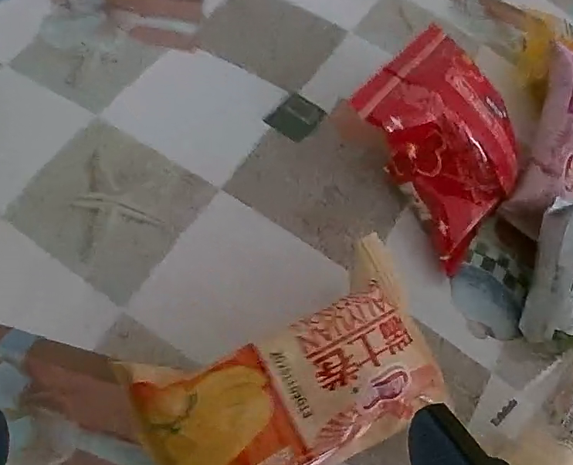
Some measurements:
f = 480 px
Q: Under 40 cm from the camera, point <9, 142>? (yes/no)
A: yes
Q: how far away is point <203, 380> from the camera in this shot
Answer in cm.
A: roughly 12.0 cm
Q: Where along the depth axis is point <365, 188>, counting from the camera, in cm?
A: roughly 19.8 cm
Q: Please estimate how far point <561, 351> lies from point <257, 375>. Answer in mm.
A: roughly 147 mm
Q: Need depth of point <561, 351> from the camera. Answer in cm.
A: roughly 18.4 cm
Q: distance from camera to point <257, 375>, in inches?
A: roughly 4.8 in
